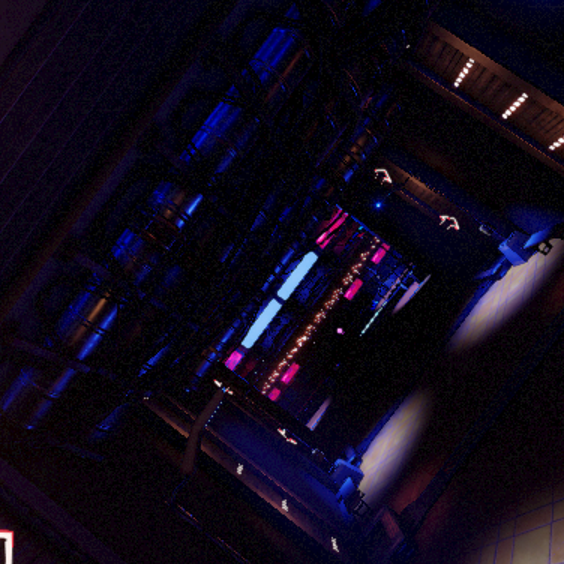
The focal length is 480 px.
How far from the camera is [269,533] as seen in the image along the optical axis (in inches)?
447

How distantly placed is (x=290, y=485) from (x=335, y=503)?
10.7 feet

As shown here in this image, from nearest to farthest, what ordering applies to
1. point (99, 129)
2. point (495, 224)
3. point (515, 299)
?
1. point (99, 129)
2. point (515, 299)
3. point (495, 224)

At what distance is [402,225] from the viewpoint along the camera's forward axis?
30805 millimetres

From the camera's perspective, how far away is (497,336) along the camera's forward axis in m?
17.2

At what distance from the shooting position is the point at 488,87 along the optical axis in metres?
14.7

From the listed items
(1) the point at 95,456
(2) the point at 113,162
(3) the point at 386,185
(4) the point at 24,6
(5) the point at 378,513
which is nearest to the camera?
(4) the point at 24,6

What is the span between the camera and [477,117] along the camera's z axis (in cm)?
1570

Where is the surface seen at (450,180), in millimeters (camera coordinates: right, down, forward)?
(7174, -4260, 21790)

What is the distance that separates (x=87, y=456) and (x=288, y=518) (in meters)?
5.94

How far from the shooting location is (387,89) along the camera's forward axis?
1800 centimetres

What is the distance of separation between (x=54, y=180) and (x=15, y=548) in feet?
14.7

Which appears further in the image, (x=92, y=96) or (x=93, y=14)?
(x=92, y=96)

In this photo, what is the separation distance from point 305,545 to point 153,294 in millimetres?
7850

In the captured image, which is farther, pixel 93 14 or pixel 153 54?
pixel 153 54

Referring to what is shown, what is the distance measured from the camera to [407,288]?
41647 mm

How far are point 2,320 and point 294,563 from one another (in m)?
8.55

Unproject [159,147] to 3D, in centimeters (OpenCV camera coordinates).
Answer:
(-176, -188, 685)

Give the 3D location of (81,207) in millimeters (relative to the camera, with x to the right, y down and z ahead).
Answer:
(-2810, -1016, 6584)

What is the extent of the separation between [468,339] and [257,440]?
9391 millimetres

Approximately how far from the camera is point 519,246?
20.1 meters

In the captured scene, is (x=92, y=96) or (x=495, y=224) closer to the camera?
(x=92, y=96)

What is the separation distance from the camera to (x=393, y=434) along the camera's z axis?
19452 millimetres
